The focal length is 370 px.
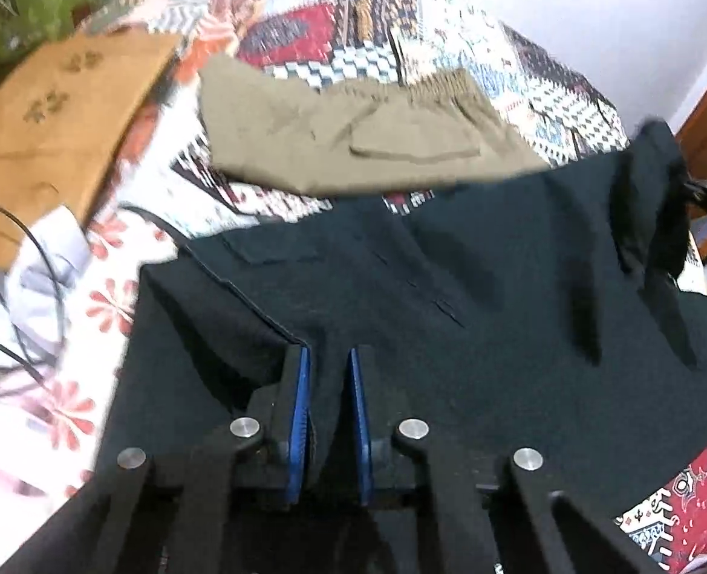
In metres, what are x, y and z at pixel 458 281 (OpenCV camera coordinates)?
(0.060, -0.003, 0.206)

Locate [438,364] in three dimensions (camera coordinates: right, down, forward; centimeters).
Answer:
(4.2, 3.8, 17.7)

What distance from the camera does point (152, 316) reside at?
178 millimetres

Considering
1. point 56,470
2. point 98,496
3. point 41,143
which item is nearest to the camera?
point 98,496

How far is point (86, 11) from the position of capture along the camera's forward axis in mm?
579

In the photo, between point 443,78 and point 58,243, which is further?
point 443,78

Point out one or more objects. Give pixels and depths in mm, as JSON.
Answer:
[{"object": "orange board", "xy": [45, 140], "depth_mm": 322}]

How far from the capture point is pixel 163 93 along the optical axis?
0.513m

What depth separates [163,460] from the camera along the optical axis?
7.0 centimetres

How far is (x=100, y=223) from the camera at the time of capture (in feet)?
1.110

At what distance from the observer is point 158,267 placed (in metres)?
0.195

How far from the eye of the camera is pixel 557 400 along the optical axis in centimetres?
16.5

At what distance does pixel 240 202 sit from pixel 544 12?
67.06 inches

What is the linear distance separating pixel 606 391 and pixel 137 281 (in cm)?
28.6

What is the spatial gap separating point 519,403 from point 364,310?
3.65 inches

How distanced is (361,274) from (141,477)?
0.162m

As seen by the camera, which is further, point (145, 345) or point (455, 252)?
point (455, 252)

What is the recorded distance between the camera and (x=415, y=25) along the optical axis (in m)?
0.491
